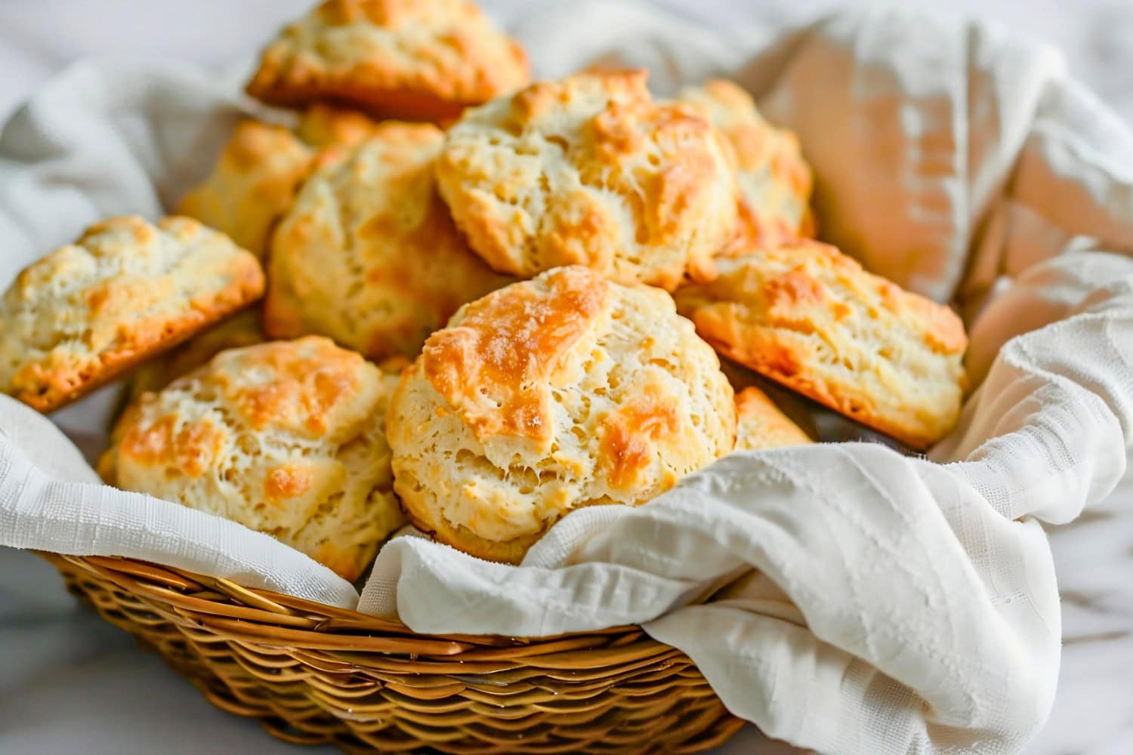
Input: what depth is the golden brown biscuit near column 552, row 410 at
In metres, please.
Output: Around 0.317 metres.
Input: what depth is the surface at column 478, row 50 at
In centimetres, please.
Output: About 41.8 centimetres.
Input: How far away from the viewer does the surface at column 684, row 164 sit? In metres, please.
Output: It's roughly 0.355 metres from the lens.
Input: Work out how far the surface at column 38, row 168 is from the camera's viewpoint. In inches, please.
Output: That's 15.8 inches.
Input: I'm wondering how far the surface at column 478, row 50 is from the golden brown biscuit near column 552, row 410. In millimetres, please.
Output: It comes to 137 millimetres.
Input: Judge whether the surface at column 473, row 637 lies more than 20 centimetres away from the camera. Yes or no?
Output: yes
